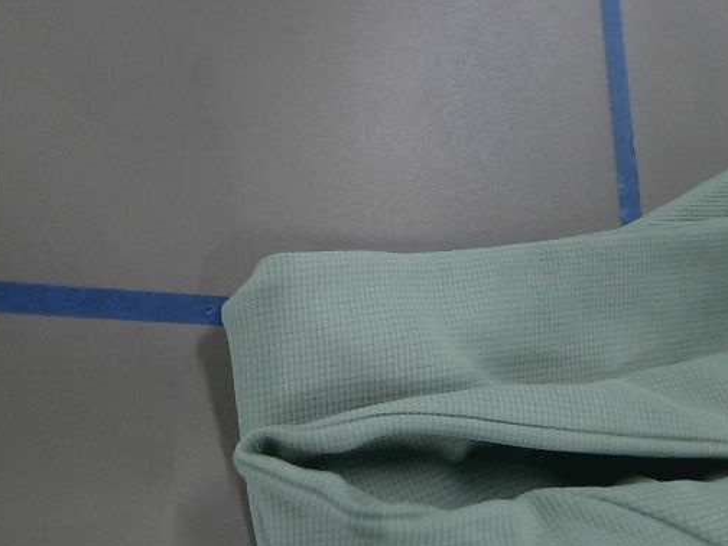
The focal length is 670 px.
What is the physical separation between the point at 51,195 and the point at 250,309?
76 millimetres

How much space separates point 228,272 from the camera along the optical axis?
0.23 meters

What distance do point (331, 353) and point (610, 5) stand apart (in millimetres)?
207

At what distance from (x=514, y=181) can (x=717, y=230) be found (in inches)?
3.18

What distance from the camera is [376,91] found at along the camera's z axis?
25.6 centimetres

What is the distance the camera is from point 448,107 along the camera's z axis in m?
0.26

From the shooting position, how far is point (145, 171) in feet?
0.74

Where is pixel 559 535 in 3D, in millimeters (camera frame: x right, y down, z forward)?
(55, 74, 195)

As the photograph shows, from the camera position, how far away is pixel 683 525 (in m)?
0.20

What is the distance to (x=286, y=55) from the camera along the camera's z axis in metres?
0.25

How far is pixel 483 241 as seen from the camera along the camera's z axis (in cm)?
25.1

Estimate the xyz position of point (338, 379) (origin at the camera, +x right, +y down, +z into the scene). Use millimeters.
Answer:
(-8, 33, 210)

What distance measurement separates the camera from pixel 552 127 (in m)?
0.27

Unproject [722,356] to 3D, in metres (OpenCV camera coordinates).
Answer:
(0.132, 0.031, 0.255)

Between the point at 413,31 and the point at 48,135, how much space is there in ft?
0.47

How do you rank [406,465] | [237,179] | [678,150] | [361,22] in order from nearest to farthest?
[406,465], [237,179], [361,22], [678,150]

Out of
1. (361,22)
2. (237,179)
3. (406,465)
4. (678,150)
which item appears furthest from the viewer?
(678,150)

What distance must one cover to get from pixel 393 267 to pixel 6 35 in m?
0.16

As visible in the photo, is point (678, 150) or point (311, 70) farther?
point (678, 150)

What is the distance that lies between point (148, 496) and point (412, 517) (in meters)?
0.08

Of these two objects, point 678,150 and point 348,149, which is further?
point 678,150

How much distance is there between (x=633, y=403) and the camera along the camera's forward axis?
0.22 metres

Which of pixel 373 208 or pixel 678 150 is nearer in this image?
pixel 373 208
